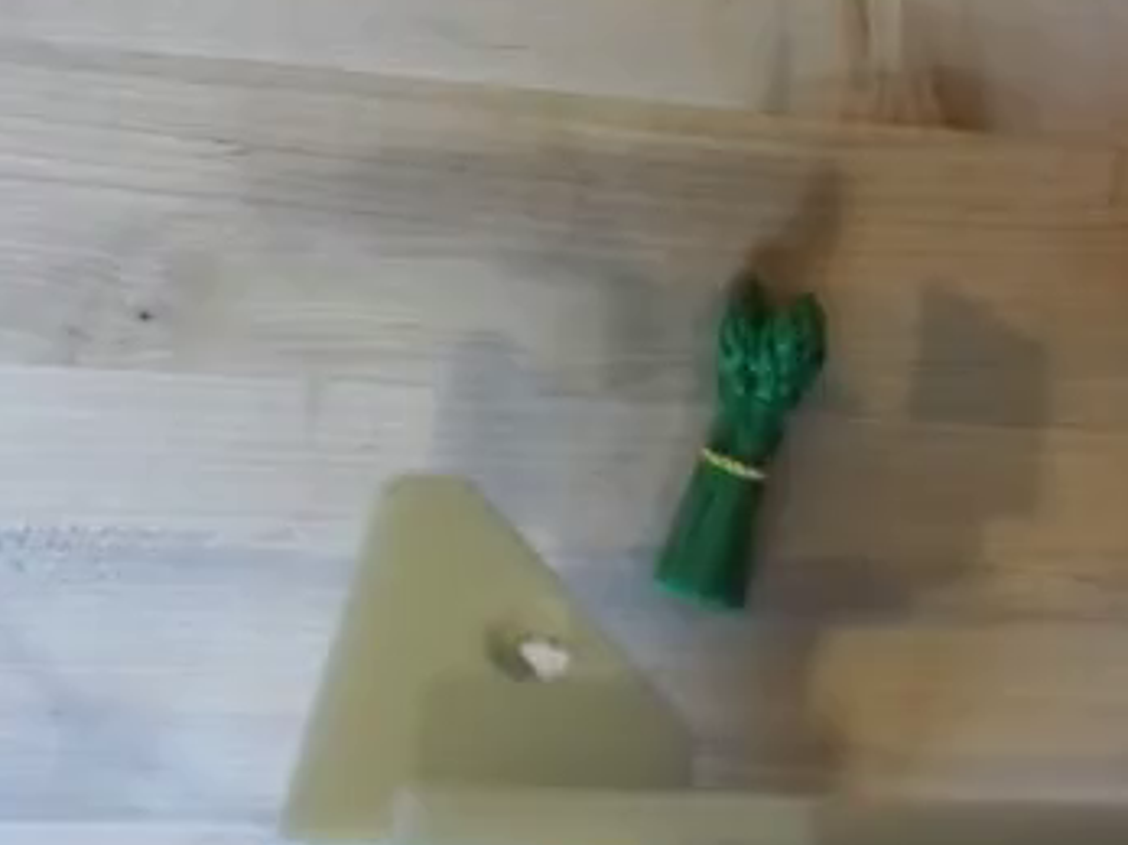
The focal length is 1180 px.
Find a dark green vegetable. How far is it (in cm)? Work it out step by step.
Pixel: (742, 443)
Endpoints: (703, 603), (781, 301)
Apparent size = √((781 − 703)² + (603 − 301)²) = 312 px
Real size ≈ 9.4 cm
Depth = focal length × real size ÷ apparent size = 1180 × 9.4 ÷ 312 = 35.6 cm
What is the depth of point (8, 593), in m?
0.344
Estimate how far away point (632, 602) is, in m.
0.370
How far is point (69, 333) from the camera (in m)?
0.347
